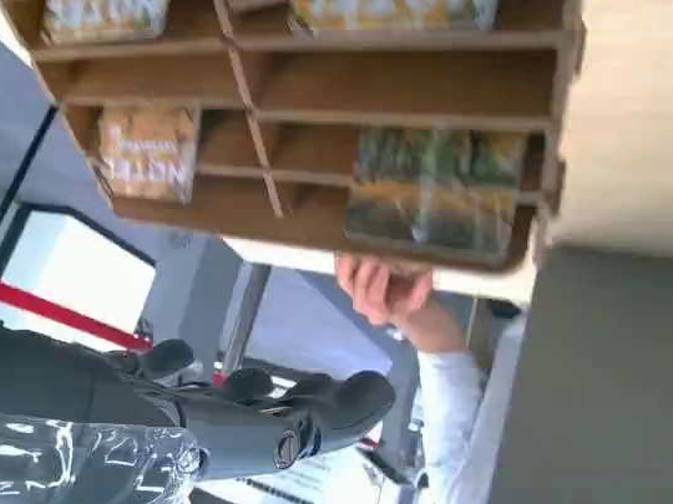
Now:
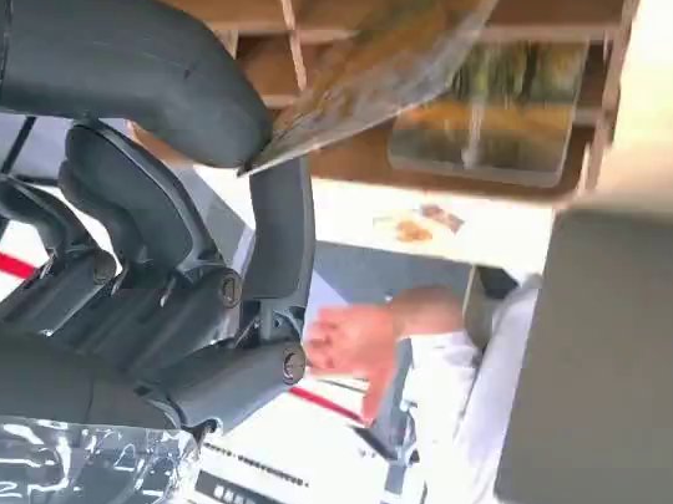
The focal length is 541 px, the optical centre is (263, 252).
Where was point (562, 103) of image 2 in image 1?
[505, 185]
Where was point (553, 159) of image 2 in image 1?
[499, 238]
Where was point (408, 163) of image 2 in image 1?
[363, 238]
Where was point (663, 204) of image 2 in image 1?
[644, 242]
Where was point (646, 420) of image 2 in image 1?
[630, 464]
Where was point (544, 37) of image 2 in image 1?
[484, 126]
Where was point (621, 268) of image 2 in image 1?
[604, 306]
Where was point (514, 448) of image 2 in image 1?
[498, 495]
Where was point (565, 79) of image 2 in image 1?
[506, 161]
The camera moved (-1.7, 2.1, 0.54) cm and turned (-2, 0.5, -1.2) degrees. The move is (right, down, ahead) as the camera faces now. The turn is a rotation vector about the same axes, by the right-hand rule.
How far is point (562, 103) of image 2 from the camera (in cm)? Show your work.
In image 1: (505, 185)
Lens distortion: small
With the camera's turn undone = (505, 185) rotated by (2, -0.5, 1.2) degrees = (502, 171)
Shift in y = 171 - 103 = 68 px
Pixels from centre = 171 - 252 = -81 px
Depth = (focal length · move down - pixels from centre · move ahead) / shift = (541 · 2.1 - (-81) · 0.54) / 68 = (1136.1 - (-43.74)) / 68 = 1179.84 / 68 = 17.4 cm
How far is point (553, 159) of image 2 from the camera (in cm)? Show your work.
In image 1: (499, 238)
Lens distortion: small
With the camera's turn undone = (499, 238) rotated by (2, -0.5, 1.2) degrees = (494, 224)
Shift in y = 224 - 159 = 65 px
Pixels from centre = 224 - 252 = -28 px
Depth = (focal length · move down - pixels from centre · move ahead) / shift = (541 · 2.1 - (-28) · 0.54) / 65 = (1136.1 - (-15.12)) / 65 = 1151.22 / 65 = 17.7 cm
